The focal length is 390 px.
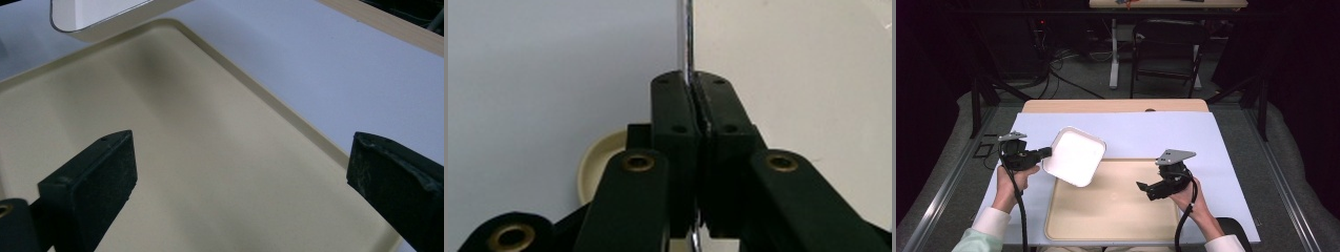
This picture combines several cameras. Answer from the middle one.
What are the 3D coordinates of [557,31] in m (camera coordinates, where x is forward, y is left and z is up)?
(0.261, 0.078, 0.066)

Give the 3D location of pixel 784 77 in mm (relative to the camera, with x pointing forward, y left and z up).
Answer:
(167, -50, 21)

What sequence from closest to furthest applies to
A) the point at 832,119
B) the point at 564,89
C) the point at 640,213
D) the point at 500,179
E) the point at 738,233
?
1. the point at 640,213
2. the point at 738,233
3. the point at 832,119
4. the point at 500,179
5. the point at 564,89

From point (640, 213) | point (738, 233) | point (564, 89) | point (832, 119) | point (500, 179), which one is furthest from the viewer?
point (564, 89)

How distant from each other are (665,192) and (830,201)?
0.027m

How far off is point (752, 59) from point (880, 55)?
81 mm

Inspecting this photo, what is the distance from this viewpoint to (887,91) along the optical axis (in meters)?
0.189

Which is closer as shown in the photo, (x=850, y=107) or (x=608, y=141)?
(x=850, y=107)

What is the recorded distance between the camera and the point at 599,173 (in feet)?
0.715

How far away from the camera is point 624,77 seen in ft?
0.853

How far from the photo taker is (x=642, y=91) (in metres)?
0.259

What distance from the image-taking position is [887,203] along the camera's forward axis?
170 mm

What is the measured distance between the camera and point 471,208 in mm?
191

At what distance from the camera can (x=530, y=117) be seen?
0.224 meters

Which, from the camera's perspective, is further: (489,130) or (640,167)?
(489,130)

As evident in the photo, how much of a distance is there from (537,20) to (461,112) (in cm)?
8.5

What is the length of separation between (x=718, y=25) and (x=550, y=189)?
0.123m

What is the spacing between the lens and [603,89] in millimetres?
250

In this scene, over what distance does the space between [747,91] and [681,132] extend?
0.263ft

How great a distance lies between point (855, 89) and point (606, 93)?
0.145 m

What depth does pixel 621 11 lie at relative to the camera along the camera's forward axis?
0.951 ft

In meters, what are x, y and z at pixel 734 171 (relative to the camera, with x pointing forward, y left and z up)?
(0.082, -0.014, -0.009)

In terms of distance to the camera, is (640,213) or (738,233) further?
(738,233)
